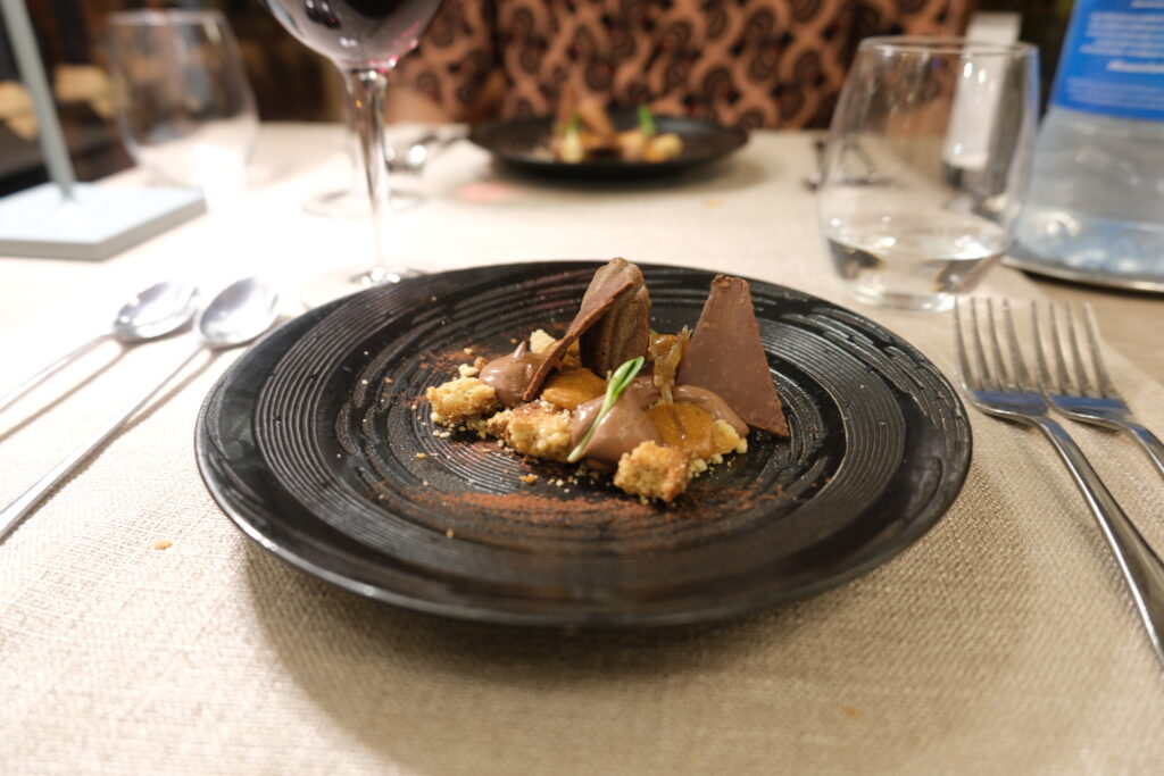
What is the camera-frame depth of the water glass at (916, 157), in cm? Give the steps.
Edge pixels: (928, 37), (928, 311)
Physical size across the line of sight ≈ 12.5 cm
Size in the image = 311 − 37 = 274 px
Focal length ≈ 780 px
Depth = focal length × physical size ÷ size in the image = 780 × 12.5 ÷ 274 = 35.6 cm
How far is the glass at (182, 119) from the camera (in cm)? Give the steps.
Edge pixels: (211, 10), (211, 205)
Physical size across the line of sight ≈ 13.3 cm
Size in the image = 205 − 10 = 195 px
Depth = focal length × physical size ÷ size in the image = 780 × 13.3 ÷ 195 = 53.2 cm
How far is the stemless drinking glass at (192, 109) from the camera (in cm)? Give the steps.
Edge pixels: (210, 10), (211, 206)
Physical size across the line of sight ≈ 13.5 cm
Size in the image = √((211 − 210)² + (206 − 10)²) = 196 px
Depth = focal length × physical size ÷ size in the image = 780 × 13.5 ÷ 196 = 53.7 cm
